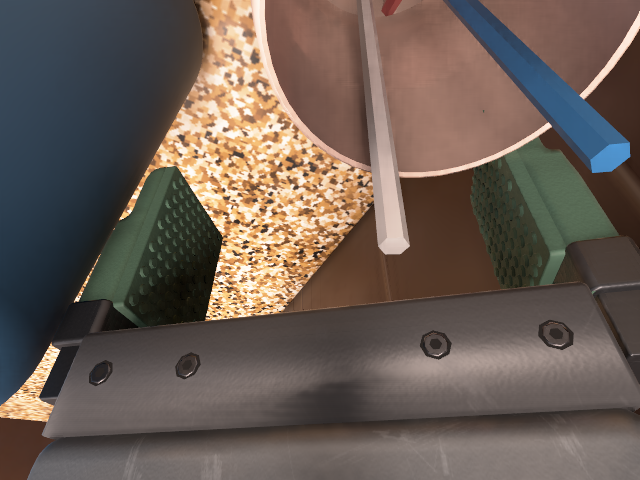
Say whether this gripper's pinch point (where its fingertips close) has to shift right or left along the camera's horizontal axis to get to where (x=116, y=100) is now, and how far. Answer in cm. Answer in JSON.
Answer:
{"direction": "left", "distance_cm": 5.9}

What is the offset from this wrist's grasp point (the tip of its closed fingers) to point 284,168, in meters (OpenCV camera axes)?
(-0.026, -0.025, 0.107)

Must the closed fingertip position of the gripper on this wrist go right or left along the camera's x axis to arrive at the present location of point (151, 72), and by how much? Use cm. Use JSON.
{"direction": "left", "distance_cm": 5.7}

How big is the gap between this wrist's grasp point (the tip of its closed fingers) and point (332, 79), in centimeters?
3.3

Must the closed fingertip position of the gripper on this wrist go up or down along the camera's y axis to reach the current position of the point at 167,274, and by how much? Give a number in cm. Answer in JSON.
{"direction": "down", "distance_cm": 2.9}

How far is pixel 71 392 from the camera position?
2.76 inches

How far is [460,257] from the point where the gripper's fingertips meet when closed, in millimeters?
77

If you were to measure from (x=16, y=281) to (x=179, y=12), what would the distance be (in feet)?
0.389

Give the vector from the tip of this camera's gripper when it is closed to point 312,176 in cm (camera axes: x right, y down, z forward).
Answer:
(-0.8, -2.1, 11.2)

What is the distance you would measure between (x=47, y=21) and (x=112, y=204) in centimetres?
4.5

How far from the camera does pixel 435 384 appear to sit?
0.188ft

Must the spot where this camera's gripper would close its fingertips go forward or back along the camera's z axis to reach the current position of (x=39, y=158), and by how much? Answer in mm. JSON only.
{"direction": "back", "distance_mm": 51}

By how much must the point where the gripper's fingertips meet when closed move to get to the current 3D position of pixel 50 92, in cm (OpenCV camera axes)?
(-6.3, -1.3, -4.6)

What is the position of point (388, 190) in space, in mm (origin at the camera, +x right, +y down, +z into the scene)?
(14, -10, 80)

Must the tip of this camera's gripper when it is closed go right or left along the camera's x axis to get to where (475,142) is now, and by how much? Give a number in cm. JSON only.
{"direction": "right", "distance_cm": 3.8}

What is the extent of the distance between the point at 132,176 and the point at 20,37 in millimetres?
42

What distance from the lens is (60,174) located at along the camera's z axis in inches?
3.26

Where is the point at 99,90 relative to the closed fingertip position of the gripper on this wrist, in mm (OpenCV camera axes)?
(-60, -19, -32)

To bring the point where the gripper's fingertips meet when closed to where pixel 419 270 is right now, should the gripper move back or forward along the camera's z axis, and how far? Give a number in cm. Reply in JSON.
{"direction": "forward", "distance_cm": 6.6}

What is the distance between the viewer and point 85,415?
0.219 feet
